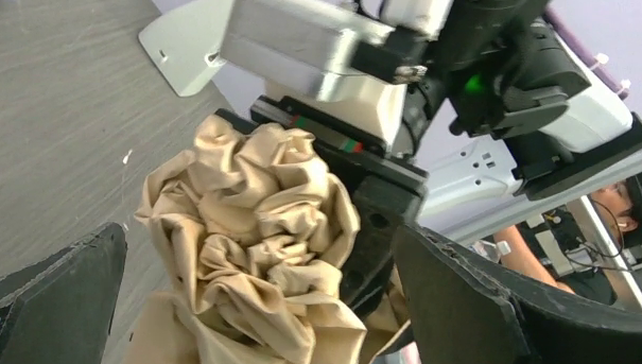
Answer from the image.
what is distance of the spot at pixel (316,22) to the camera
approximately 5.3 inches
What is the distance between the camera and the spot at pixel (132,212)?
approximately 18.2 inches
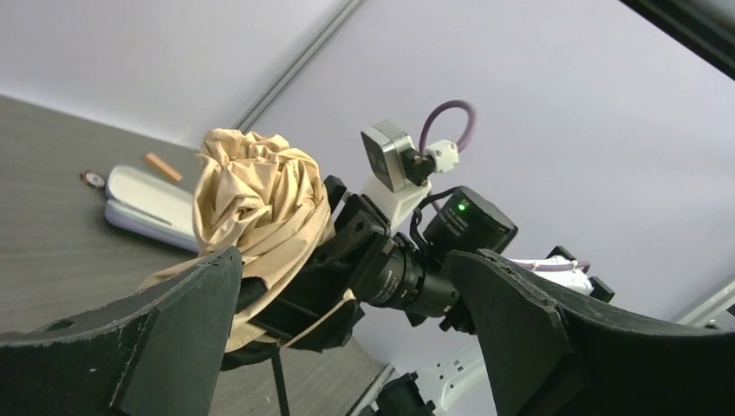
what is distance of the spot at pixel (147,250) to the camera
approximately 22.1 inches
What is the distance between the camera and the spot at pixel (330,276)?
approximately 9.9 inches
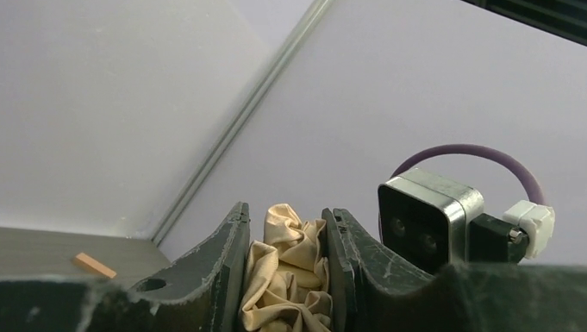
what is distance of the spot at pixel (502,180) to the camera
approximately 28.7 inches
What is the distance between the camera and the spot at pixel (171,162)?
approximately 36.0 inches
